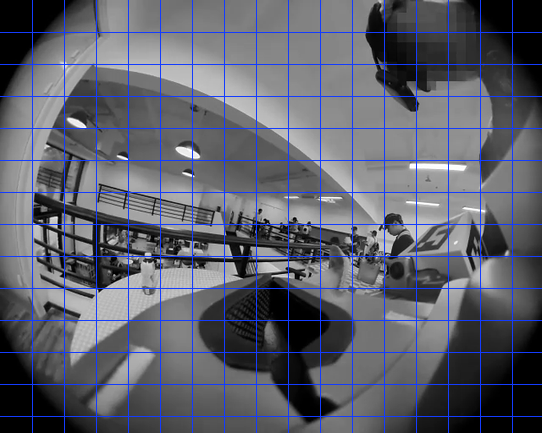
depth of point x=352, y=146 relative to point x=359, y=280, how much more about 135cm
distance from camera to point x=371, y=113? about 169cm
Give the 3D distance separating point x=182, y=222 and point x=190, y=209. about 76cm
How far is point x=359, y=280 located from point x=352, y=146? about 289cm
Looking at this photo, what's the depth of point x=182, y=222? about 529cm
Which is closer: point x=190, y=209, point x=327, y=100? point x=327, y=100
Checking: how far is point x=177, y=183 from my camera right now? about 501cm
